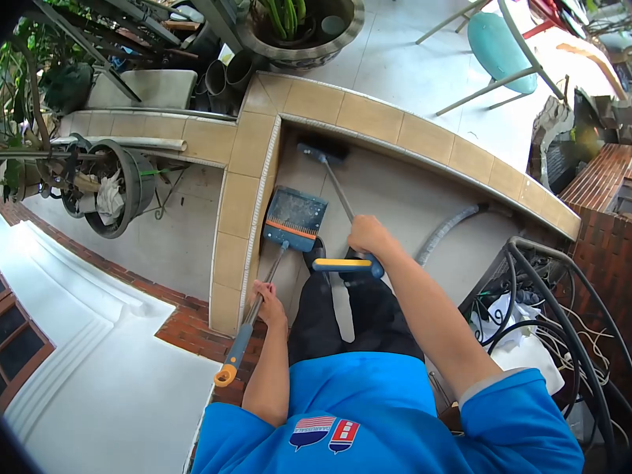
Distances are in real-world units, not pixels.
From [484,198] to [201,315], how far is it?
61.98 inches

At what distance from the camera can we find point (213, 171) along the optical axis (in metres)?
1.082

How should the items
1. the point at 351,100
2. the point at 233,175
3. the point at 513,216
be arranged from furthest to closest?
1. the point at 513,216
2. the point at 233,175
3. the point at 351,100

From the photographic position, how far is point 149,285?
1.215 meters

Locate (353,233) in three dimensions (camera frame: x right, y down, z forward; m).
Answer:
(0.071, -0.007, 0.459)

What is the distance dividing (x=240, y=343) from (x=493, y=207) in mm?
1324

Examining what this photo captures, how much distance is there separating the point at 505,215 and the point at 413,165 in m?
0.673

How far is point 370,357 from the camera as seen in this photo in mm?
497

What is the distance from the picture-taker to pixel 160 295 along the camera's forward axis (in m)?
1.197

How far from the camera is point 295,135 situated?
101.9 centimetres

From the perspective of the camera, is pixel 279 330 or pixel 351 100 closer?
pixel 279 330

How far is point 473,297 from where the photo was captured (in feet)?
2.519

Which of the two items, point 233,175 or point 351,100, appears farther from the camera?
point 233,175

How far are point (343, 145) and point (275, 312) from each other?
76.9cm

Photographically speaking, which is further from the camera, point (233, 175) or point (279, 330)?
point (233, 175)

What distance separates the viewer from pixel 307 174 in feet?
3.484

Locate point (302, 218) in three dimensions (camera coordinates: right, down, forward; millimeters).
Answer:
(-61, -85, 1114)

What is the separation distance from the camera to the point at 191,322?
1.113 metres

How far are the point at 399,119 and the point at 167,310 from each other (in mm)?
1430

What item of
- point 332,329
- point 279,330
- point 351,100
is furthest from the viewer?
point 351,100

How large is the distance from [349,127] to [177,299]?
127.6 centimetres

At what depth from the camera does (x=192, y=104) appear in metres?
0.942

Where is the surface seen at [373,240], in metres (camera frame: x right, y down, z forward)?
(0.100, 0.006, 0.418)
